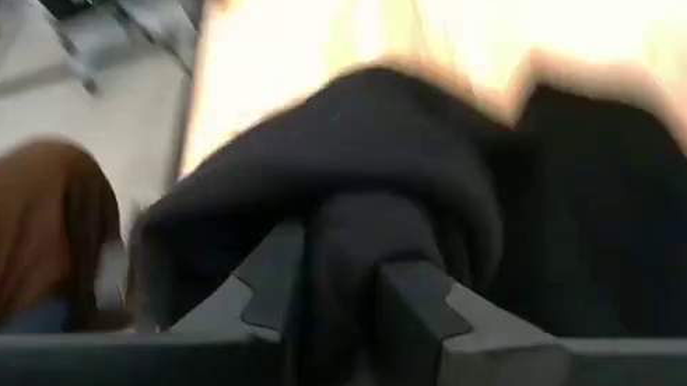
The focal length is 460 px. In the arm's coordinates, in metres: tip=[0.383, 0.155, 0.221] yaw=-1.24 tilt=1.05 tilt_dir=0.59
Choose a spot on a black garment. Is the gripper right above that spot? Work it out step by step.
Black garment: pixel (353, 232)
Spot straight below the gripper: (330, 239)
Gap right in the image: about 0.009 m
Gap up in the image: about -0.006 m
Image right, in the arm's axes = (cos(yaw), sin(yaw)) = (cos(-1.24), sin(-1.24)) = (0.325, -0.946)
Image up, in the arm's axes = (-sin(yaw), cos(yaw)) = (0.946, 0.325)
Move = gap right * image right + gap up * image up = 0.009 * (0.325, -0.946) + (-0.006) * (0.946, 0.325) = (-0.003, -0.010) m
Goal = tip + move = (0.383, 0.155) + (-0.003, -0.010) = (0.380, 0.145) m
Length of the move = sqrt((-0.003)^2 + (-0.010)^2) = 0.010 m
Lined up (within 0.02 m)? 0.010 < 0.02, so yes
